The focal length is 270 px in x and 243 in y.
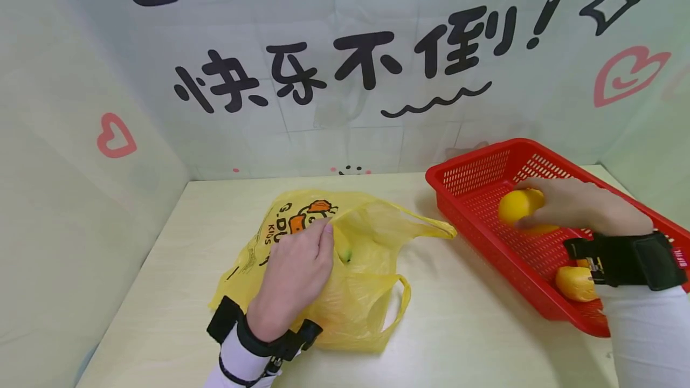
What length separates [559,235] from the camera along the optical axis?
0.52m

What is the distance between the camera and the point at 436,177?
0.50 metres

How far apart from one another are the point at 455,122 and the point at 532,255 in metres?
0.32

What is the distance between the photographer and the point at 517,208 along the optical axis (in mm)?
400

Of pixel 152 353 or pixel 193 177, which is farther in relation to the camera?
pixel 193 177

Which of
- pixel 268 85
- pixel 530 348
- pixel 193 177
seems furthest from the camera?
pixel 193 177

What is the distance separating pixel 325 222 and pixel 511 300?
1.132 feet

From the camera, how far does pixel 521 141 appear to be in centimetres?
54.0

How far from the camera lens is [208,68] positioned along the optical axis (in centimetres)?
44.7

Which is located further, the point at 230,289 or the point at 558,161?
the point at 558,161

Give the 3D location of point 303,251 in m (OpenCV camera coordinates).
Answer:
(-0.049, 0.070, 0.287)

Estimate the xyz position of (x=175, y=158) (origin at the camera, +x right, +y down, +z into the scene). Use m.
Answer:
(-0.381, -0.085, 0.585)

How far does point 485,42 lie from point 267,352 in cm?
55.7

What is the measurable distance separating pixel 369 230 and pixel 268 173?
0.31 metres

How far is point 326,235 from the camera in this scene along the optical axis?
32.0 cm

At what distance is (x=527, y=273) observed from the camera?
14.06 inches

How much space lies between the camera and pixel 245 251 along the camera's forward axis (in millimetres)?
461

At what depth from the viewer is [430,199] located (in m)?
0.58

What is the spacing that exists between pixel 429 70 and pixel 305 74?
0.698 feet

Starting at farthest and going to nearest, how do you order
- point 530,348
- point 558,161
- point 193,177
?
point 193,177 > point 558,161 > point 530,348

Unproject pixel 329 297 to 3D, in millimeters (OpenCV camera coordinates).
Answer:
(-24, 141, 326)

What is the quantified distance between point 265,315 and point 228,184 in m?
0.48

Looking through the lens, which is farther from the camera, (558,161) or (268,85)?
(558,161)
